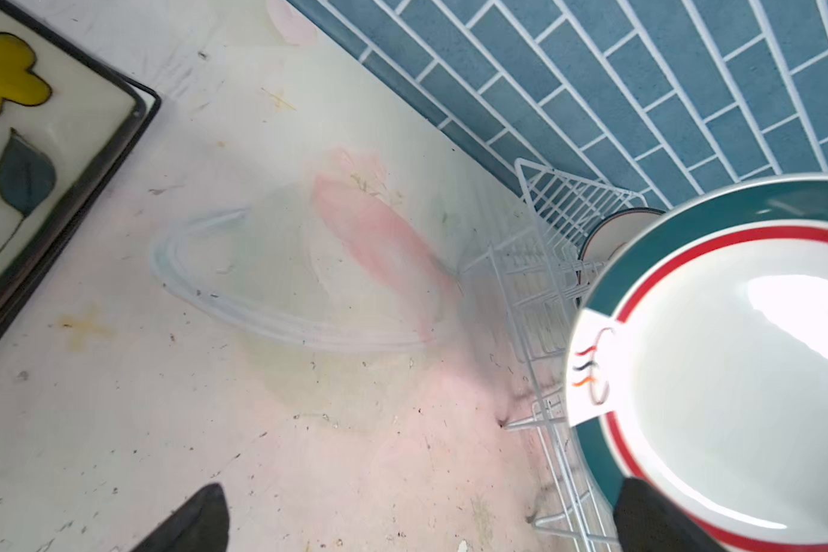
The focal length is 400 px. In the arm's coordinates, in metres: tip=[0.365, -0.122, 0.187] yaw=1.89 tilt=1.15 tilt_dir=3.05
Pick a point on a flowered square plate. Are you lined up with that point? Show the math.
Flowered square plate: at (3, 123)
Going straight down, the gripper lands at: (186, 510)
Error right in the image ≈ -0.126 m
Error up in the image ≈ 0.146 m
Image right, in the arm's axes = (cos(yaw), sin(yaw)) = (cos(1.89), sin(1.89)) = (-0.314, 0.949)
Image up, in the arm's axes = (-sin(yaw), cos(yaw)) = (-0.949, -0.314)
Move = error right × image right + error up × image up = -0.126 × (-0.314, 0.949) + 0.146 × (-0.949, -0.314) = (-0.099, -0.165) m
Goal = tip + move = (0.365, -0.122) + (-0.099, -0.165) = (0.266, -0.287) m
Length of the move = √((-0.099)² + (-0.165)²) = 0.192 m
Lined up (within 0.02 m)? 0.192 ≥ 0.02, so no
